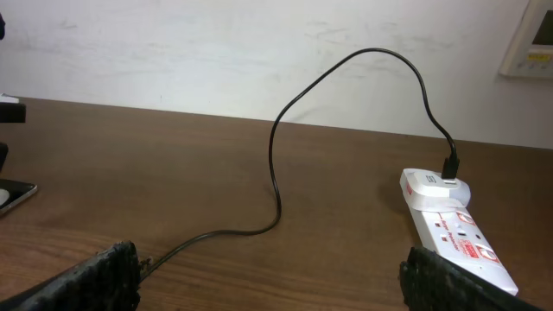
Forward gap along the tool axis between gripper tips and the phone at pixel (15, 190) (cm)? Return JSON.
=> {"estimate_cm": 24.4}
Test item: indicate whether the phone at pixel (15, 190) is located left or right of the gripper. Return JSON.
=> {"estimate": "left"}
